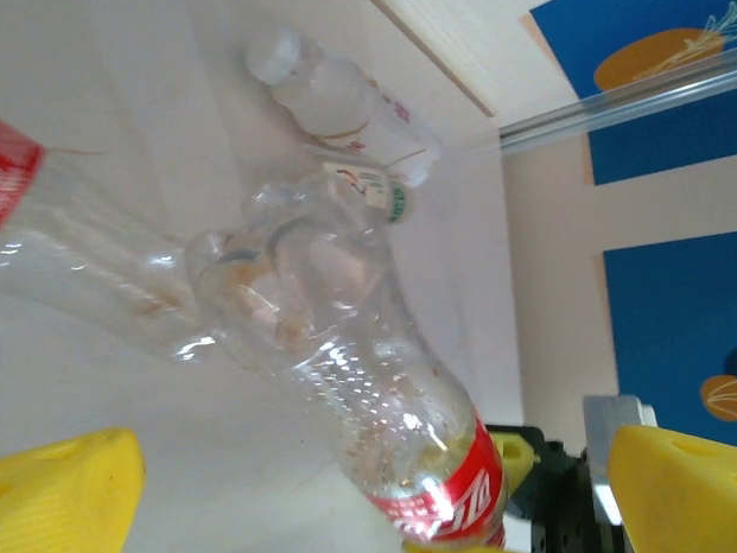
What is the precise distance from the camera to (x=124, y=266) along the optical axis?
0.26m

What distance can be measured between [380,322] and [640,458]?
0.347 feet

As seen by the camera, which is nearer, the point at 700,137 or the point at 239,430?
the point at 239,430

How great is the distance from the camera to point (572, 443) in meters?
0.73

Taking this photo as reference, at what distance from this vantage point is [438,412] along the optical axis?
18.3 cm

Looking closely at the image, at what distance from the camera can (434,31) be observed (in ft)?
1.96

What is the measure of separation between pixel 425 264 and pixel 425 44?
12.06 inches

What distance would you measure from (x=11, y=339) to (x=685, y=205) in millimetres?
807

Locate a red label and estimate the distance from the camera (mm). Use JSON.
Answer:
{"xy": [2, 175], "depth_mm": 168}

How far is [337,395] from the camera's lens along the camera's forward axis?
0.580 feet

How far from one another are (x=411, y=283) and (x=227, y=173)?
0.24 meters

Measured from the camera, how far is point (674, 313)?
0.68 meters

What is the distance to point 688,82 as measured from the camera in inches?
27.15

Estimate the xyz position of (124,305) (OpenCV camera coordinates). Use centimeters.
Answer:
(-13.5, 1.6, 25.5)

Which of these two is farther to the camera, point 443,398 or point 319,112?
point 319,112

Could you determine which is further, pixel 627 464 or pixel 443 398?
pixel 443 398

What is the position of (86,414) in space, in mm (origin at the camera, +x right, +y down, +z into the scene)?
(-143, 70, 232)

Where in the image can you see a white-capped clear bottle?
(336, 101)

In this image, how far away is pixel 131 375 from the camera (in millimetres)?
253
